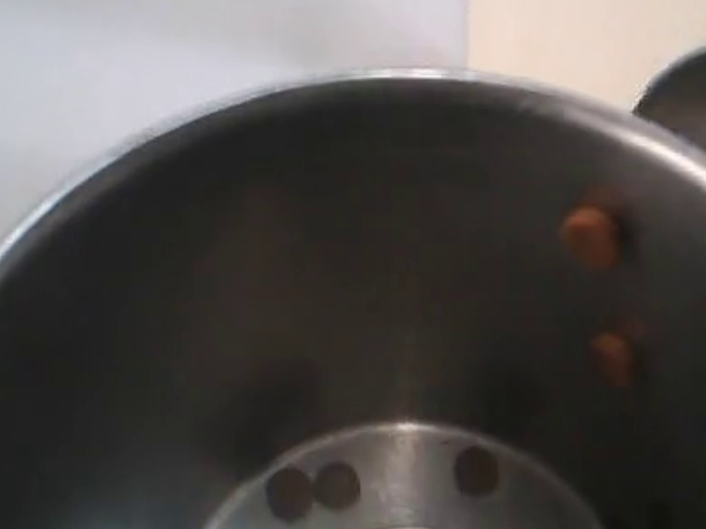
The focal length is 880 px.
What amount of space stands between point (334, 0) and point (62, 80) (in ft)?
0.550

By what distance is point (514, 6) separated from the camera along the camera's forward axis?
19.66 inches

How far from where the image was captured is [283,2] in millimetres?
519

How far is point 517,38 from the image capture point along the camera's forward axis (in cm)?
49.3

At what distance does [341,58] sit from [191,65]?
0.093 m

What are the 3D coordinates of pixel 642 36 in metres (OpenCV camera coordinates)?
(0.136, -0.108, 0.411)

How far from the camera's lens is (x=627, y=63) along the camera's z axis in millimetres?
417

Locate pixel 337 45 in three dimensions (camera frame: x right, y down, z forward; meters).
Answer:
(-0.009, -0.132, 0.536)

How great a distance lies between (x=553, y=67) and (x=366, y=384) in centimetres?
38.9

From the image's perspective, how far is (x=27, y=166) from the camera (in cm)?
44.8

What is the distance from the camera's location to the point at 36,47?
45.5 cm

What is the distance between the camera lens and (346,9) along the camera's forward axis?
0.540 m

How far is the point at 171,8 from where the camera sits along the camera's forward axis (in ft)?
1.596

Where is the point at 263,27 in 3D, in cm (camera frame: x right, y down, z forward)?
(-5.1, -13.5, 51.3)

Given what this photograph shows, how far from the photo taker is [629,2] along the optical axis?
16.63 inches

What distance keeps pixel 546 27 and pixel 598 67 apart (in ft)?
0.170
